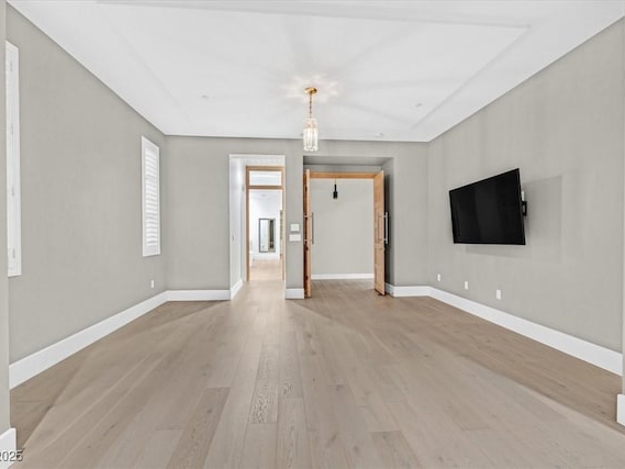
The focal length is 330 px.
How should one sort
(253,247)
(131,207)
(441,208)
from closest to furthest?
1. (131,207)
2. (441,208)
3. (253,247)

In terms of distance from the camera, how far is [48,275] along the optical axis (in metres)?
2.87

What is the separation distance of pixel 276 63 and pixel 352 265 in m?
6.28

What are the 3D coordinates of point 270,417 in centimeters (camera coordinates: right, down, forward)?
(-26, 114, 206)

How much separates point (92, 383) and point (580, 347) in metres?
4.19

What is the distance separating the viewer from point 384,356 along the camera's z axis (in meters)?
3.10

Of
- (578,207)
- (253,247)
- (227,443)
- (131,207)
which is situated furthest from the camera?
(253,247)

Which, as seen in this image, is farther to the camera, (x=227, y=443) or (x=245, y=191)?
(x=245, y=191)

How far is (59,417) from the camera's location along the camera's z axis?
81.6 inches

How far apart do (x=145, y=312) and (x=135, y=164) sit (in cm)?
213

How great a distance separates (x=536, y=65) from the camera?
11.0 ft

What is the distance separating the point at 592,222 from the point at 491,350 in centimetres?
147

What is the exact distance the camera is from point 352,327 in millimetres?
4075

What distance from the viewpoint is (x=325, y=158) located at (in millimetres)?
6258

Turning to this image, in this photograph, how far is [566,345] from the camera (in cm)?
317

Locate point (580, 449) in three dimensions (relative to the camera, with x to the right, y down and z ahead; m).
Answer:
(1.43, 1.15, 1.76)

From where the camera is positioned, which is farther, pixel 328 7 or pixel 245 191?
pixel 245 191

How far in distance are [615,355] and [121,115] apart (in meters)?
5.69

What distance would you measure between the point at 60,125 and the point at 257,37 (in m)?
1.97

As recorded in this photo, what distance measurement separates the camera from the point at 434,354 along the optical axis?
316 centimetres

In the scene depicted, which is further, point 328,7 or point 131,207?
point 131,207

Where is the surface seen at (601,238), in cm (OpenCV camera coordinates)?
(248, 4, 285)

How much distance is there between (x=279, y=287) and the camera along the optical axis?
7.29 m
